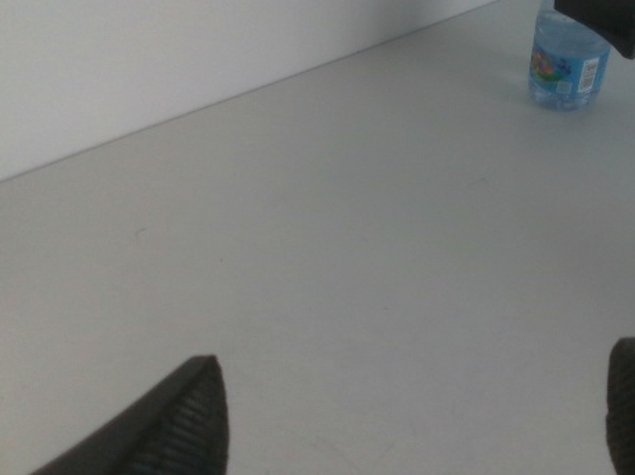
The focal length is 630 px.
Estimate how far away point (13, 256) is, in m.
0.502
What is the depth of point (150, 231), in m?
0.512
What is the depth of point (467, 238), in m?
0.490
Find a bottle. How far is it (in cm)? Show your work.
Position in the image: (571, 51)
Opposite edges: (534, 43), (607, 53)
Size in the image = √((607 - 534)² + (53 - 43)²) = 74 px
Physical size ≈ 6.2 cm
Depth = focal length × physical size / size in the image = 630 × 6.2 / 74 = 52.8 cm
